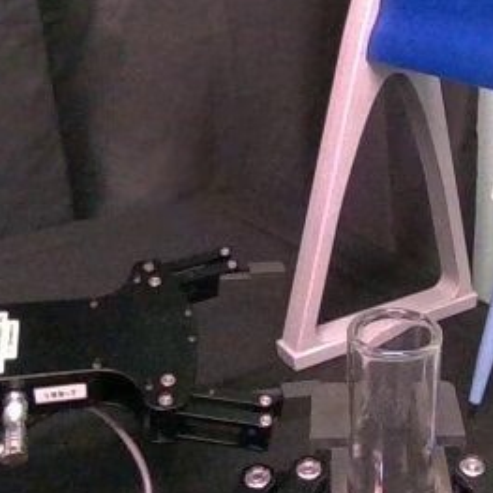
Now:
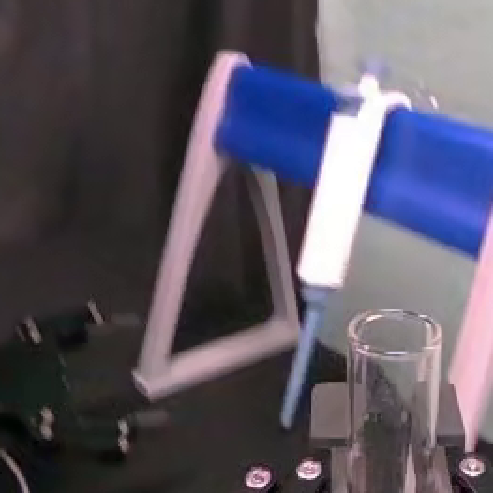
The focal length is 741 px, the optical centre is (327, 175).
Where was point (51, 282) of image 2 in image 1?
[187, 243]
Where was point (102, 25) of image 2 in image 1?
out of view
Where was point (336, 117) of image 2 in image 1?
out of view
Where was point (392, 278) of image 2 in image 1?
out of view
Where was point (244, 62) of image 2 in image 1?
out of view
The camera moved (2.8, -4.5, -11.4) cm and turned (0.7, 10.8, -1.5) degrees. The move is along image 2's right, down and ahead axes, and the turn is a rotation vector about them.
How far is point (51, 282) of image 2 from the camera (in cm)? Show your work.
Match in image 1: (187, 243)
Lens distortion: small
Corrected for the turn = (187, 243) rotated by (-0.7, -10.8, 1.5) degrees = (33, 250)
Parallax in y = 250 - 282 = -32 px
Pixels from centre = 250 - 175 = 75 px
Depth = (focal length * move down - pixels from centre * move ahead) / parallax = (741 * (-4.5) - 75 * (-11.4)) / (-32) = (-3334.5 - (-855)) / (-32) = -2479.5 / (-32) = 77.5 cm
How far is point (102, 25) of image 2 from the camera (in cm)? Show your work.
Match in image 1: out of view, so can't triangulate
Depth by eye: about 83.9 cm
